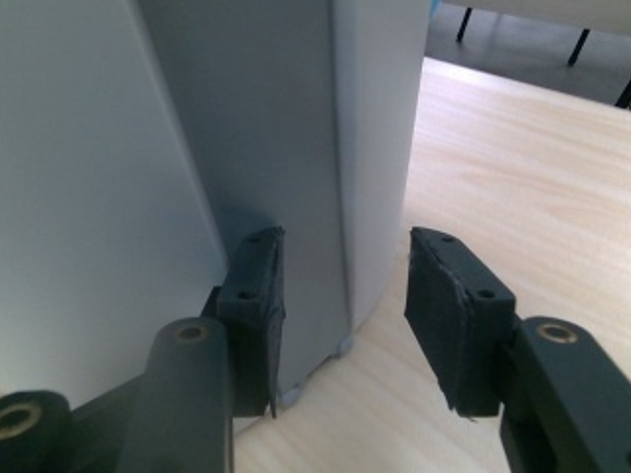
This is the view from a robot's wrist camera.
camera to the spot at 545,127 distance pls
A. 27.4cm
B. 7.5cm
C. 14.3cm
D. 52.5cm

A

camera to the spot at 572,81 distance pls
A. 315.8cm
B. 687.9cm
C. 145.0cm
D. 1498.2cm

C

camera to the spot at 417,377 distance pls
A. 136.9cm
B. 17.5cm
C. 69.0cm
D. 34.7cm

B

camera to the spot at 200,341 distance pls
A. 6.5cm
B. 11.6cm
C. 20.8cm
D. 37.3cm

A

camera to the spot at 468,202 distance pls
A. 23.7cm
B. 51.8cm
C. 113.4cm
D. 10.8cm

A

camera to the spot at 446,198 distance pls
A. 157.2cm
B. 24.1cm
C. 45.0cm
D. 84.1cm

B

